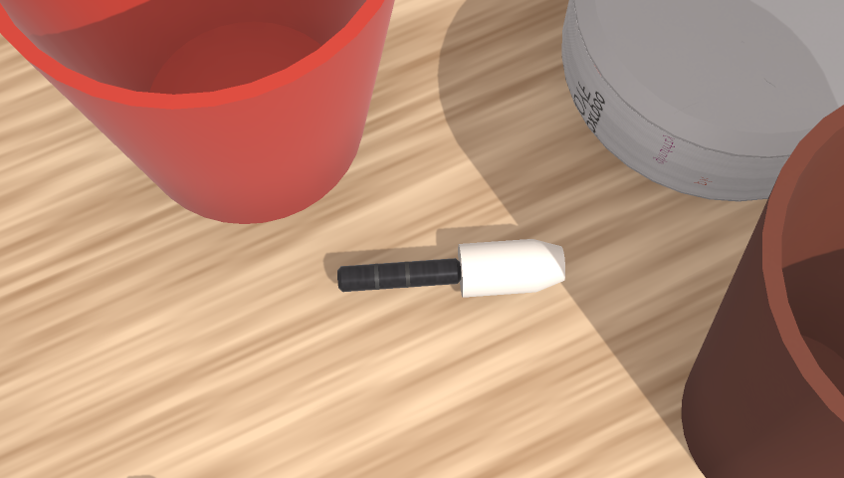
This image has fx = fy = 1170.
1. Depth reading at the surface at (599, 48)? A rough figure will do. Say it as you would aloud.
eleven inches
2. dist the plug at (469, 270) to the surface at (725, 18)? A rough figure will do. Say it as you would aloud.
three inches
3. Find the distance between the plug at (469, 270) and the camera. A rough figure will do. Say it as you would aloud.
eleven inches
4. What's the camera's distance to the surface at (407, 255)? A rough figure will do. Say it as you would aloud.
twelve inches
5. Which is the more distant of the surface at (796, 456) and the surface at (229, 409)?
the surface at (229, 409)
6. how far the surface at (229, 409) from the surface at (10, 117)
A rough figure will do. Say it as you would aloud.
four inches
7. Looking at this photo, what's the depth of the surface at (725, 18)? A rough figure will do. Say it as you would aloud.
eleven inches
